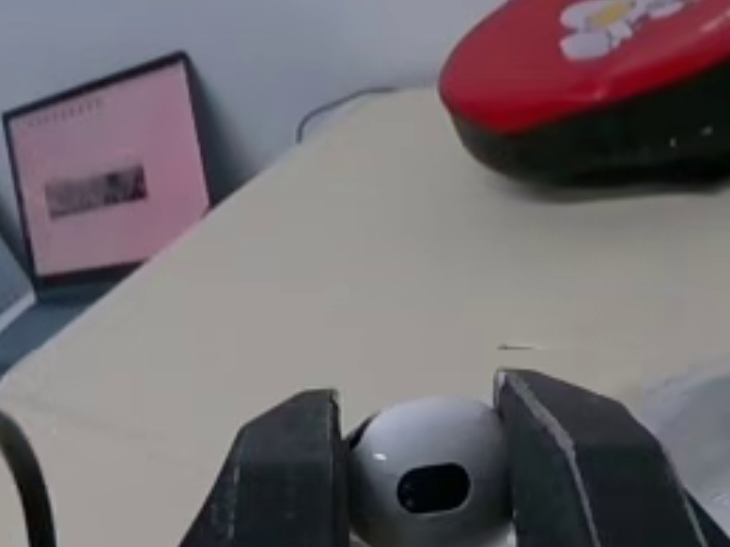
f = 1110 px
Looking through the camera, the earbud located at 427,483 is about 9.8 cm away.
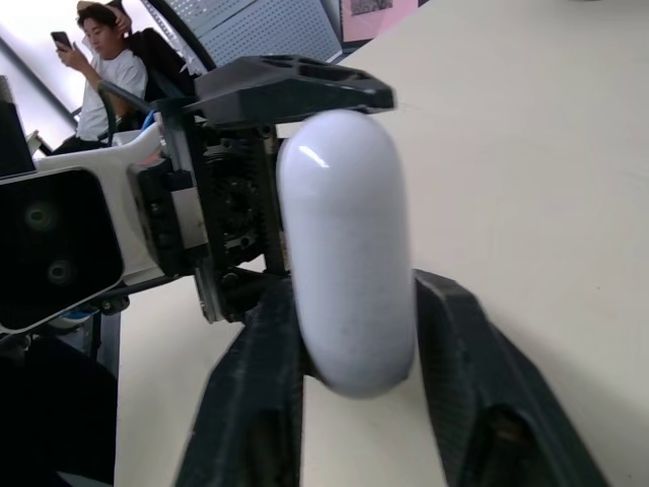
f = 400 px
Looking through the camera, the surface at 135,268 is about 14.8 cm away.
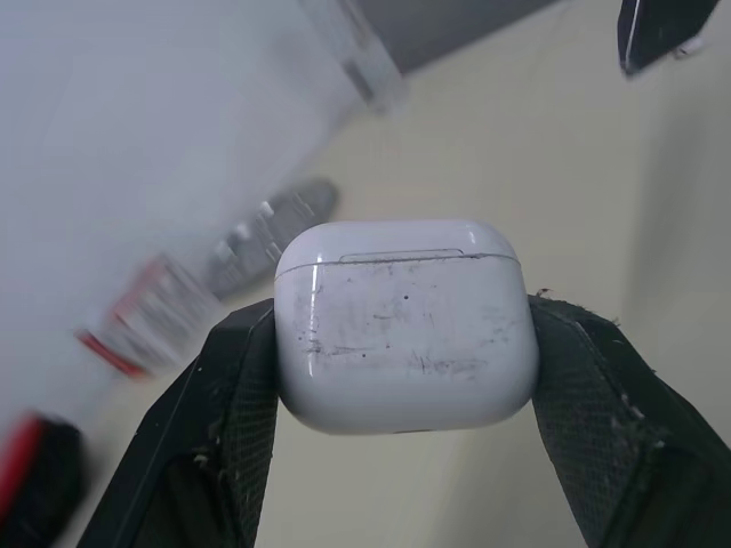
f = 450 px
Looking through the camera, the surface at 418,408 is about 8.2 cm away.
